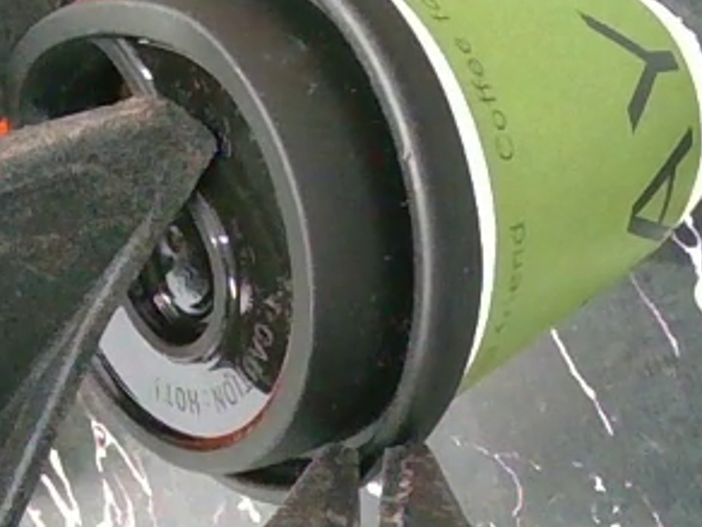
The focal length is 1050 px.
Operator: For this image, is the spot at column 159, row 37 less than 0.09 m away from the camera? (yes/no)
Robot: no
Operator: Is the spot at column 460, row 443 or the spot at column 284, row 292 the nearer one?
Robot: the spot at column 284, row 292
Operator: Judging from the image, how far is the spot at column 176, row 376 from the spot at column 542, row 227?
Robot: 0.060 m
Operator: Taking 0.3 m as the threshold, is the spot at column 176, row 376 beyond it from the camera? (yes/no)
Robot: no
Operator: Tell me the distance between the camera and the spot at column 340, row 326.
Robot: 0.132 m
